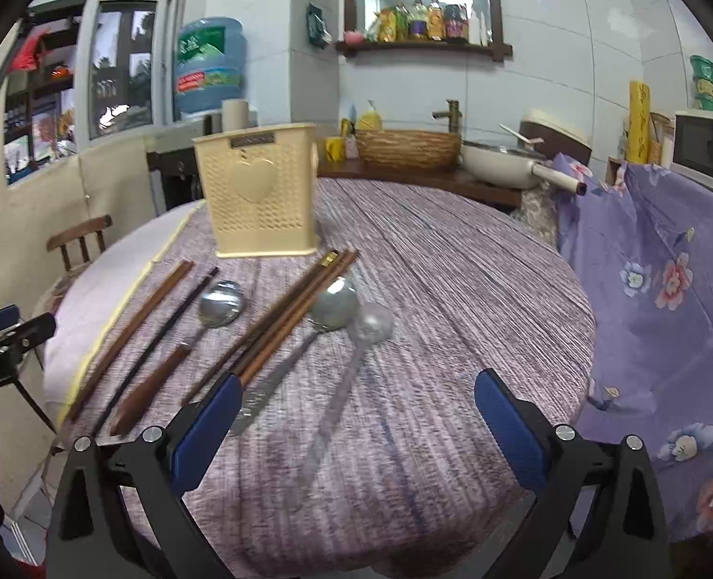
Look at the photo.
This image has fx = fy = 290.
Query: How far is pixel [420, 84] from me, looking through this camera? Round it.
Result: Roughly 1.00 m.
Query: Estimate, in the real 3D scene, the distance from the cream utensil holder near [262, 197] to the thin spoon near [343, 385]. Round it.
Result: Looks like 0.23 m.
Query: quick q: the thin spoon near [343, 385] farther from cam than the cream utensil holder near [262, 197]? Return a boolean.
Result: false
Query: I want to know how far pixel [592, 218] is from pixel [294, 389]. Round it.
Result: Looks like 0.83 m.
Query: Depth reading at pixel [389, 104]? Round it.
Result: 1.10 m.
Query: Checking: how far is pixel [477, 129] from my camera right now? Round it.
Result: 1.02 m from the camera.
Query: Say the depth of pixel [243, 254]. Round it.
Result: Depth: 0.34 m.
